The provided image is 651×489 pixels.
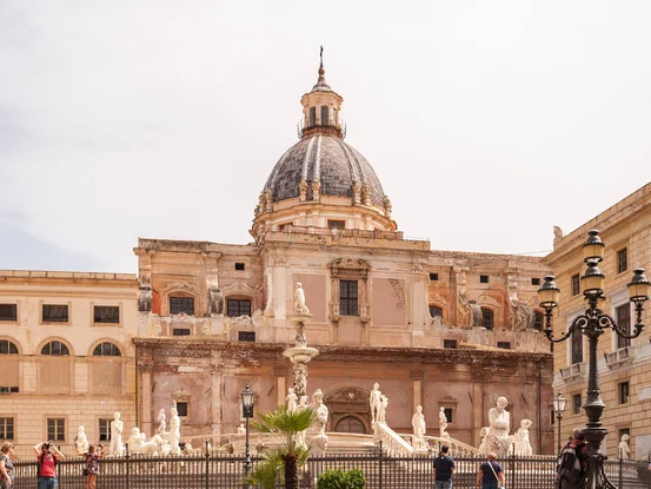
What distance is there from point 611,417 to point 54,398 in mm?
23611

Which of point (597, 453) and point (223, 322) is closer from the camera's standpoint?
point (597, 453)

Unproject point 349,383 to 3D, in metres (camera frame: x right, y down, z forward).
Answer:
(1.07, 6.32, 50.72)

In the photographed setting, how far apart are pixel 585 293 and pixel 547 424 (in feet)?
115

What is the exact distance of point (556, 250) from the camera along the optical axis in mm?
40665

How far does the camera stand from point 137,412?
48.3 m

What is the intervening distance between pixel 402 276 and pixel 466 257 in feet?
16.2

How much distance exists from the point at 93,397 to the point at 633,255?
79.4 ft

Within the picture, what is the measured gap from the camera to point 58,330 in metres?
48.2

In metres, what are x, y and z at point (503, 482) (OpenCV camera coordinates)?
(3.43, 4.58, 21.49)

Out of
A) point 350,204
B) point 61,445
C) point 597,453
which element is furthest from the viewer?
point 350,204

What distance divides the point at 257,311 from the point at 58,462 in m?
28.2

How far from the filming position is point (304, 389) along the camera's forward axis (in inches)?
1293

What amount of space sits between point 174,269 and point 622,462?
31.8 meters

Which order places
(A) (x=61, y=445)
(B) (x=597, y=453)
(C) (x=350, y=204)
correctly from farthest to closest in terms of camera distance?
(C) (x=350, y=204), (A) (x=61, y=445), (B) (x=597, y=453)

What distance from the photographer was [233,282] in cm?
5279

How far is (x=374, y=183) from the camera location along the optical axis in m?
59.8

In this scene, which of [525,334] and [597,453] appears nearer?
[597,453]

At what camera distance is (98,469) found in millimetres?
24820

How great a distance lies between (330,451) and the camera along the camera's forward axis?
109 feet

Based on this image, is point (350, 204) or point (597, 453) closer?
point (597, 453)

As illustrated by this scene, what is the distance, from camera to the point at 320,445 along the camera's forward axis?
30906 mm

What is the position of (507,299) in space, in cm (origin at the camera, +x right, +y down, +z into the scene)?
(911, 276, 5567)
